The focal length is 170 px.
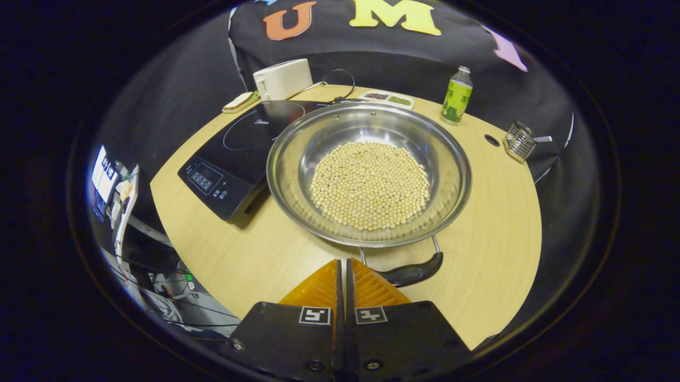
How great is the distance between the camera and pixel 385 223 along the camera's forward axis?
220mm

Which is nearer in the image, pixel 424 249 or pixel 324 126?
pixel 424 249

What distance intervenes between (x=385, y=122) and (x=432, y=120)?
0.09m

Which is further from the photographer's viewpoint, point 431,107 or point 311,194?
point 431,107

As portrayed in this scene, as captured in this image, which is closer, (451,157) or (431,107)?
(451,157)

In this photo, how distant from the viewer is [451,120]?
35.4 cm

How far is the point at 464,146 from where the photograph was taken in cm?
31.9

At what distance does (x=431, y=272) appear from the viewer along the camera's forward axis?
5.26 inches

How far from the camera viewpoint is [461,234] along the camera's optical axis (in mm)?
208

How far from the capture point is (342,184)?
258mm

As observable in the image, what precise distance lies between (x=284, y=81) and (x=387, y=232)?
1.962 ft

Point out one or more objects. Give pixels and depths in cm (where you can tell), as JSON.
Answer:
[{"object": "wire holder", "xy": [519, 141]}, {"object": "small divided tray", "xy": [385, 97], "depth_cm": 44.4}, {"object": "green bottle", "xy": [456, 95], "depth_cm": 28.2}, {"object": "wide steel pot", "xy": [369, 172], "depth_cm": 26.6}, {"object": "white toaster", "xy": [282, 78], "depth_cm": 41.7}, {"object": "wooden table", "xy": [494, 233]}]

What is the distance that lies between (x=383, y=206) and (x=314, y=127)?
0.624ft

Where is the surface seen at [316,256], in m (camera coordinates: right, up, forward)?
(-0.033, -0.094, 0.214)

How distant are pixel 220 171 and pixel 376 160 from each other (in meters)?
0.28

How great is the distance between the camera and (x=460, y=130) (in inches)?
13.99

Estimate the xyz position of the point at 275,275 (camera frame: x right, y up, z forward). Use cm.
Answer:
(-9.1, -12.6, 20.0)

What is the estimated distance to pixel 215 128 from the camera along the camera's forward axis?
450 mm
